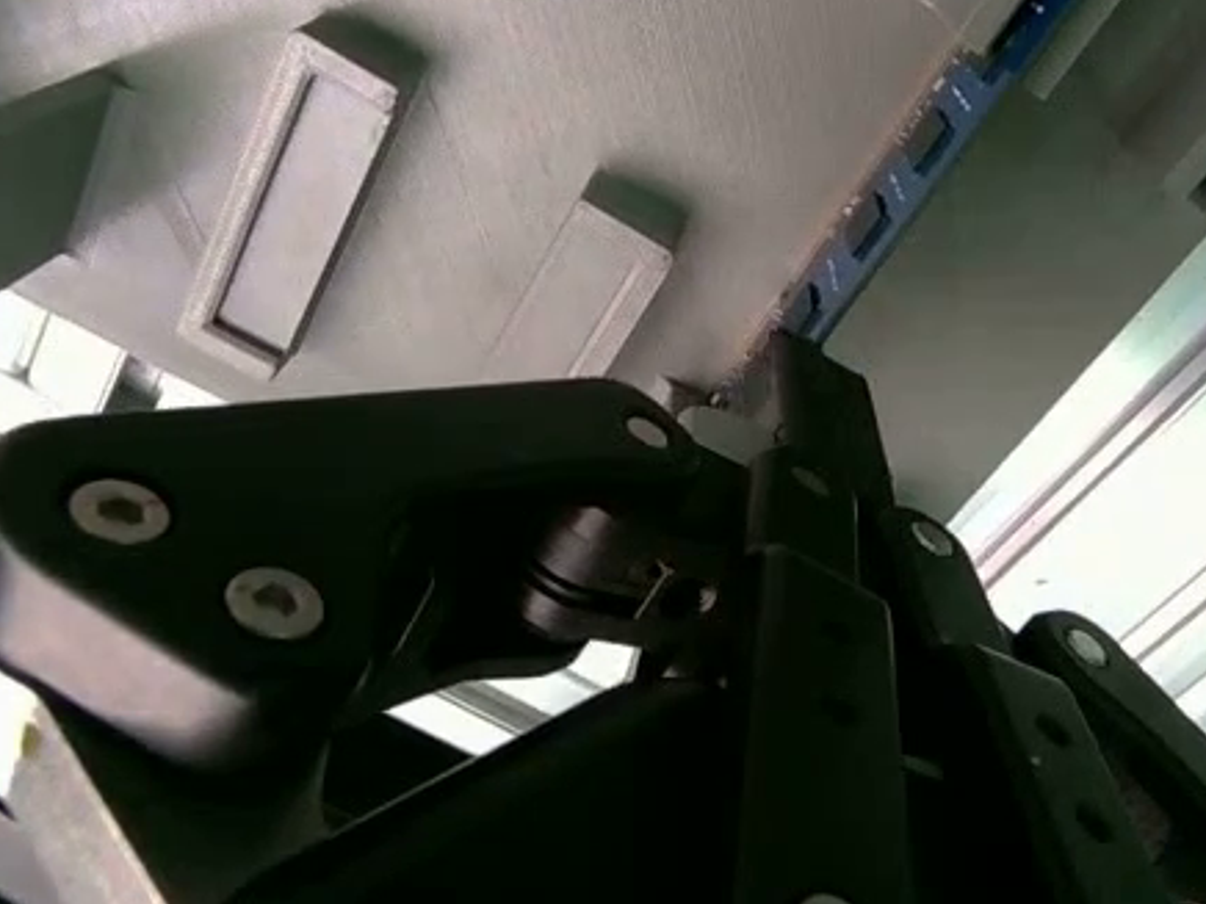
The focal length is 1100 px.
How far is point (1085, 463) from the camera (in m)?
0.210
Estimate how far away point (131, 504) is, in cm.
7.5
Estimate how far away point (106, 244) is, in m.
0.186
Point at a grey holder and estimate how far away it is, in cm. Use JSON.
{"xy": [344, 81], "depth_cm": 15.9}
